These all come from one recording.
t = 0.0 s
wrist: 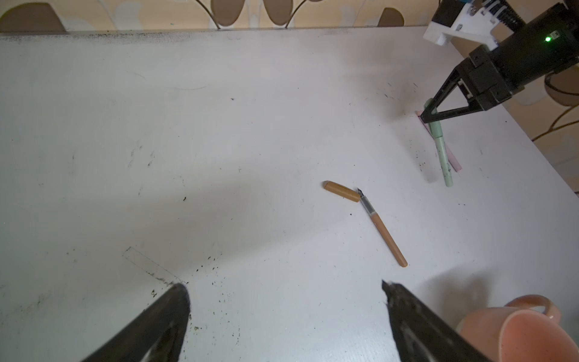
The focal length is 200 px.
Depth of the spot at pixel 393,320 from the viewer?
8.9cm
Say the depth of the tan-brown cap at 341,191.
31.9cm
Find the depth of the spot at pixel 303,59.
44.3cm
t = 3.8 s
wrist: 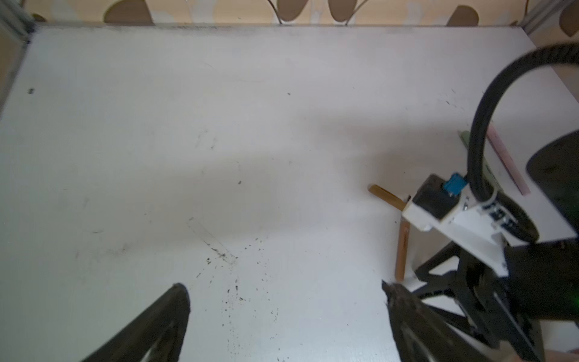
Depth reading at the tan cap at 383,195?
31.5cm
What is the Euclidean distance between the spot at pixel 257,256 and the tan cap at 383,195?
20.8cm
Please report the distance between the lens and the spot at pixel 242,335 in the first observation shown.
23.5cm
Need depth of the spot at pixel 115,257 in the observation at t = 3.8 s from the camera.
26.0cm
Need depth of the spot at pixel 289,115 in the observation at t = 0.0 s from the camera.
37.3cm
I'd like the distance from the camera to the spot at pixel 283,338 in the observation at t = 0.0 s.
24.0cm
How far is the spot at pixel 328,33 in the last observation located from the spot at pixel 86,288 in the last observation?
58.3cm
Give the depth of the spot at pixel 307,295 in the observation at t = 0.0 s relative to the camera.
26.3cm
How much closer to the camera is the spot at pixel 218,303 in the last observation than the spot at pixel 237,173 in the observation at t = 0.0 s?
5.8cm
